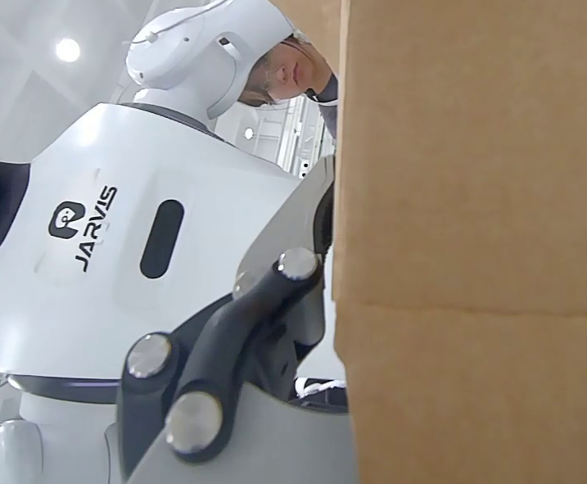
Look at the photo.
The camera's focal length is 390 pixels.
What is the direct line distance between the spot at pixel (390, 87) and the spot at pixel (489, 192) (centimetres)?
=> 2.5 cm
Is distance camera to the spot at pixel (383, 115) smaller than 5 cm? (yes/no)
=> No
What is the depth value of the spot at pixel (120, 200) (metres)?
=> 0.361 m
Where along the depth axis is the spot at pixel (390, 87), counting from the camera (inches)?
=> 2.5 in
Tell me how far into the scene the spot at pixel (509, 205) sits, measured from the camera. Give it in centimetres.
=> 5.7 cm
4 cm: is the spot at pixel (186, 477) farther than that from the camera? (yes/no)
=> Yes
